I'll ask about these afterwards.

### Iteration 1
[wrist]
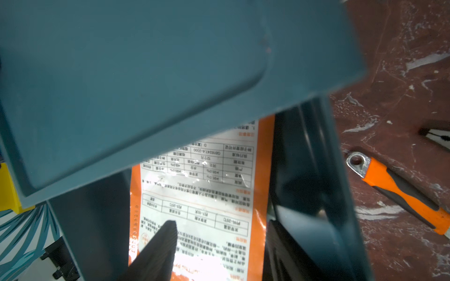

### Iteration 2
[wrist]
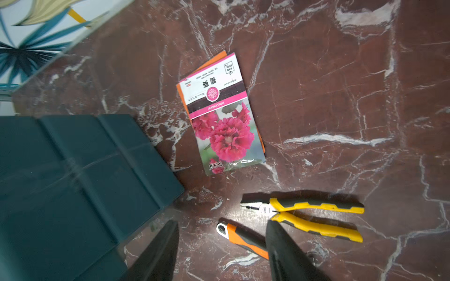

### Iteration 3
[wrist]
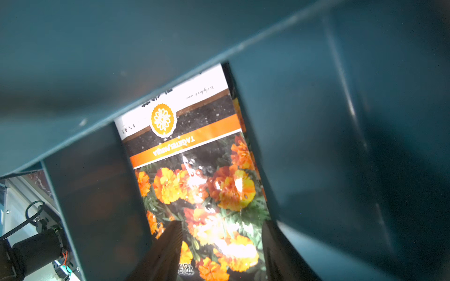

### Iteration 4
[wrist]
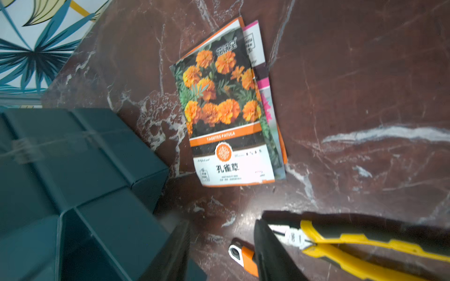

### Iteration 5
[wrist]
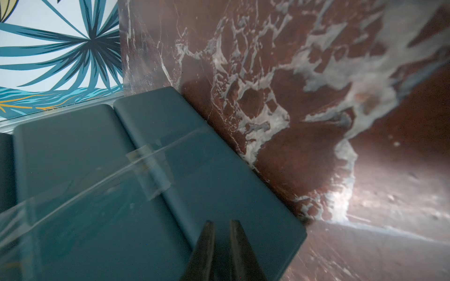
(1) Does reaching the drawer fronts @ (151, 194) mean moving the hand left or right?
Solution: Left.
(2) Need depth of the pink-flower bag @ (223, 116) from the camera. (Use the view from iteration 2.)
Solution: 28.3 cm.
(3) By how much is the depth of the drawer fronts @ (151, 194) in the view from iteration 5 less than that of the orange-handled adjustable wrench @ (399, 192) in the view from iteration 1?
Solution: 7.6 cm.
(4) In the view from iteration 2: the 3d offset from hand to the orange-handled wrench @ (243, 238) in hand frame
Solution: 3.8 cm to the right, 19.3 cm down, 12.0 cm forward.
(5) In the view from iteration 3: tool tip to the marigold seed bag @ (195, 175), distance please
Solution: 4.1 cm.
